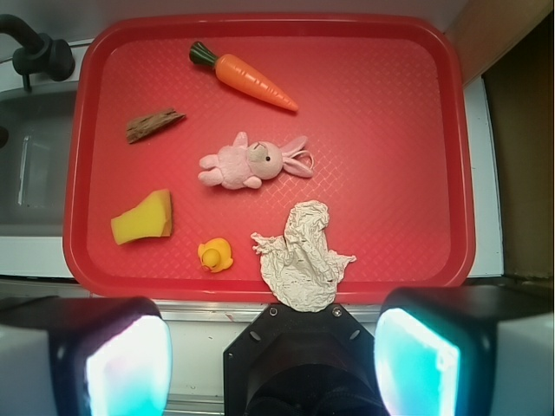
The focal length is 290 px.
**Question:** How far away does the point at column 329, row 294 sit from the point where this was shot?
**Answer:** 10.1 inches

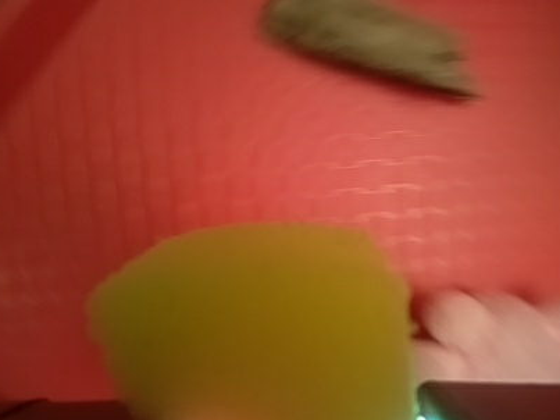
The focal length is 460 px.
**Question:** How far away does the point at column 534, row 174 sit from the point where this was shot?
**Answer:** 5.9 inches

